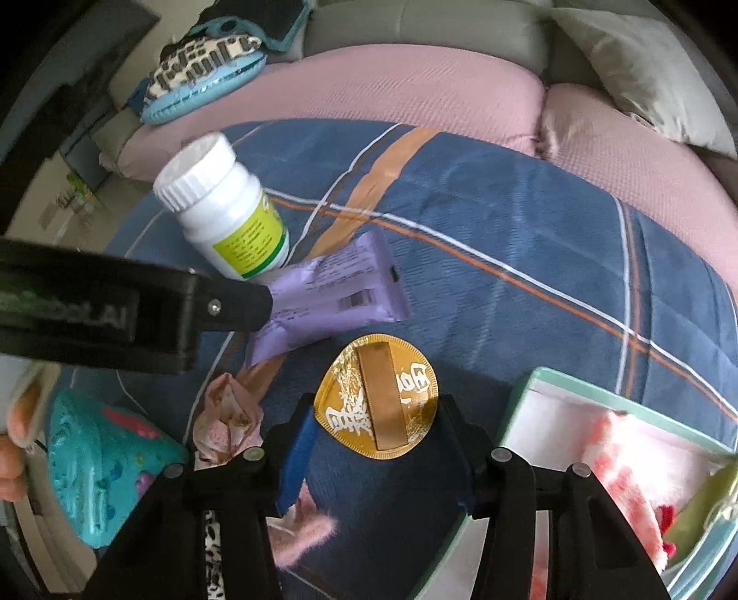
measured depth of the blue plaid quilt located at (x=530, y=240) (m) = 0.163
dist the blue plaid quilt located at (x=530, y=240) to the purple wipes pack located at (x=332, y=296) (m) = 0.133
the white pill bottle located at (x=222, y=208) or the mint-rimmed open box located at (x=592, y=390) in front = mint-rimmed open box
